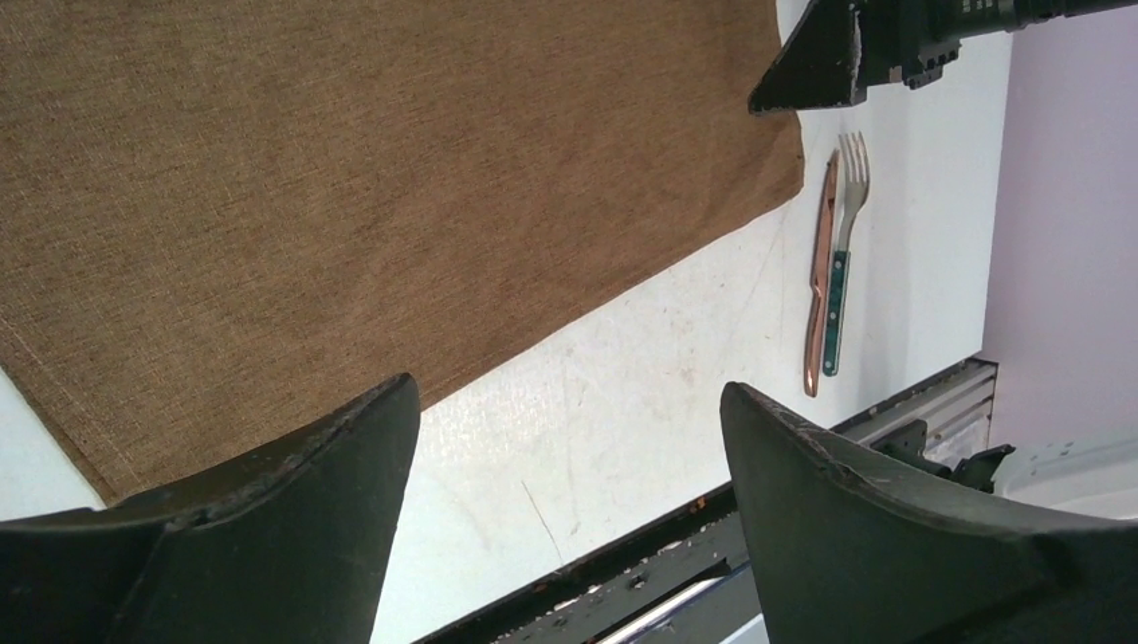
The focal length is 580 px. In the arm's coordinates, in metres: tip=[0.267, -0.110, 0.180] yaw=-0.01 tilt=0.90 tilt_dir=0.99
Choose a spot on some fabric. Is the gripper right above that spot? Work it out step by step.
Fabric: at (333, 191)
Where the gripper would land: (375, 316)
Offset right in the picture ≈ -0.016 m
Offset up in the picture ≈ 0.060 m
Picture right, in the arm's axes = (cos(yaw), sin(yaw)) = (cos(-0.01), sin(-0.01)) = (1.000, -0.010)
Picture up, in the arm's axes = (-sin(yaw), cos(yaw)) = (0.010, 1.000)
Move = offset right × picture right + offset up × picture up = -0.016 × (1.000, -0.010) + 0.060 × (0.010, 1.000) = (-0.015, 0.060) m
Target = tip + move = (0.267, -0.110) + (-0.015, 0.060) = (0.252, -0.050) m
Distance to move = √((-0.015)² + 0.060²) = 0.062 m
Lined up (within 0.02 m)? 0.062 ≥ 0.02, so no
